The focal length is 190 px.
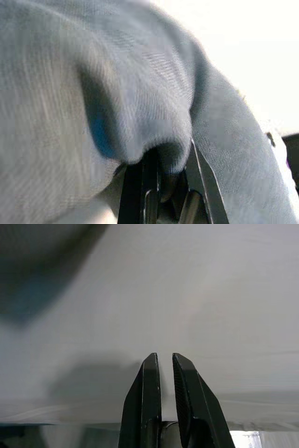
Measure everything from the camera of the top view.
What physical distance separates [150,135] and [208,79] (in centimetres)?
6.7

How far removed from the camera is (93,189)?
64 millimetres

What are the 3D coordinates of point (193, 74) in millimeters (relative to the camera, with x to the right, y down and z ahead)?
(24, -20, 107)

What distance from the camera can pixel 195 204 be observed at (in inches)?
2.60

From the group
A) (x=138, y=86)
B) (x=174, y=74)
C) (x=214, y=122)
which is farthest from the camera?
(x=214, y=122)

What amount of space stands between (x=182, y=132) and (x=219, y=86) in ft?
0.206

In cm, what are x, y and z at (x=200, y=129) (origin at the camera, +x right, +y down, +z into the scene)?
(2.7, 1.1, 10.2)

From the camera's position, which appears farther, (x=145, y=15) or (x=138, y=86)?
(x=145, y=15)

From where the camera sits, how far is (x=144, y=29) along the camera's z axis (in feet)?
0.283

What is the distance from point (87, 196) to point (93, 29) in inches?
2.23

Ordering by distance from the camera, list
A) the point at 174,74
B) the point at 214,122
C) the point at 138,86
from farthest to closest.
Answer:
the point at 214,122
the point at 174,74
the point at 138,86

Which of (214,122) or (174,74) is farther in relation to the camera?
(214,122)

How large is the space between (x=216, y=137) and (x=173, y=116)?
0.158 ft

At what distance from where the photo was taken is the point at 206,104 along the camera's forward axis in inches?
4.25

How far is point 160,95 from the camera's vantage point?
6.4 cm

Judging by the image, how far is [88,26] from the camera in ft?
0.217

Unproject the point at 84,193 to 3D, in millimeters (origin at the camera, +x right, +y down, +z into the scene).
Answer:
(-22, 28, 62)

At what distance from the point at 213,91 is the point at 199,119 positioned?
0.068 ft

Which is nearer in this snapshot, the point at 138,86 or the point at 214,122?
the point at 138,86

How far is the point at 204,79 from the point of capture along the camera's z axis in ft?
0.363

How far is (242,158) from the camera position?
4.09 inches

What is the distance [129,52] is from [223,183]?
7.9 cm

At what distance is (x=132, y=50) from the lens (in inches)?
2.82
